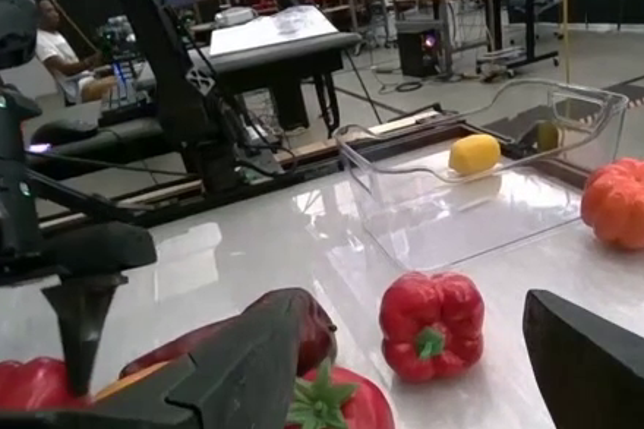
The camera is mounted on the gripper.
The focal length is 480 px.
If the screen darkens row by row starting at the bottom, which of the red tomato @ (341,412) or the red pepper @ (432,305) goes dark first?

the red tomato

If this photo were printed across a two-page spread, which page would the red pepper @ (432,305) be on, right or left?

right

